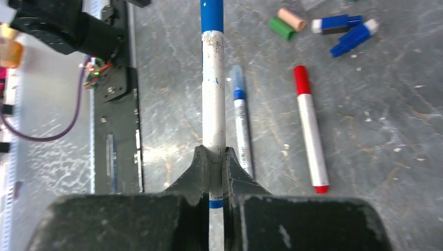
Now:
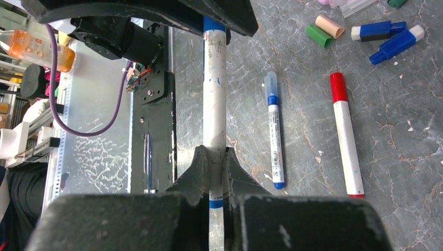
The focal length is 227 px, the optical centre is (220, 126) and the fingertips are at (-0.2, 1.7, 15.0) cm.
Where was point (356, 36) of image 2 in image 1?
[317, 29]
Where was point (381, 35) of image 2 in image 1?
[340, 29]
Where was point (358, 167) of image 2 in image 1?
[322, 158]
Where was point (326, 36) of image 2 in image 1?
[289, 29]
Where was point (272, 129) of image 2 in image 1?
[239, 125]
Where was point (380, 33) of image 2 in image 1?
[339, 26]
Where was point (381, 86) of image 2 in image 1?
[341, 78]
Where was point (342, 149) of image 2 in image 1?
[307, 142]
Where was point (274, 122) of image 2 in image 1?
[241, 117]
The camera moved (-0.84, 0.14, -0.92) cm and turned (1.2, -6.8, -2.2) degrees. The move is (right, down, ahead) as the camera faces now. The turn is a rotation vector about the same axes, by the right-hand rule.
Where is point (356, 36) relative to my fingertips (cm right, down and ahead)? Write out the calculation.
Same point in image 1: (317, 29)
Lens distortion: small
With the camera's turn undone = (317, 29) rotated by (-1.2, 6.8, 2.2) degrees = (354, 33)
Disparity in y = 33 - 36 = -3 px, too small to triangulate
Estimated depth ≈ 21.6 cm
Right of the camera ≈ 13.1 cm
Down from the camera ≈ -8.7 cm
From the fingertips = (right, down, depth) - fingertips = (13.1, -8.7, 21.6) - (-0.2, 1.7, 15.0) = (13.3, -10.4, 6.6) cm
Is that point where the fingertips would close? no
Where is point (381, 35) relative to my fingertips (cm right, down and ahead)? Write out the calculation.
Same point in image 1: (340, 29)
Lens distortion: small
With the camera's turn undone = (340, 29) rotated by (-1.2, 6.8, 2.2) degrees = (380, 33)
Disparity in y = 33 - 35 = -2 px, too small to triangulate
Estimated depth ≈ 20.5 cm
Right of the camera ≈ 14.8 cm
Down from the camera ≈ -8.3 cm
From the fingertips = (right, down, depth) - fingertips = (14.8, -8.3, 20.5) - (-0.2, 1.7, 15.0) = (15.0, -10.0, 5.5) cm
Is that point where the fingertips would close? no
